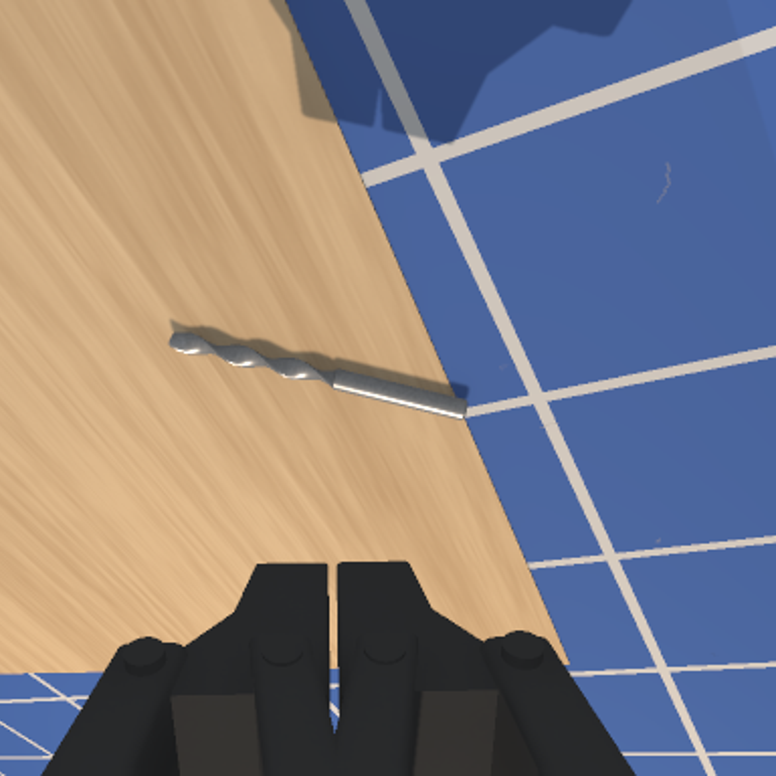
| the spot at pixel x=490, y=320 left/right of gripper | right |
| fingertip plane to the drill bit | 58 mm |
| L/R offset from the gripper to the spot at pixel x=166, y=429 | left 37 mm |
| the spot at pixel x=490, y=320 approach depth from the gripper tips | 49 mm |
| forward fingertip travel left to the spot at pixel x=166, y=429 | 77 mm |
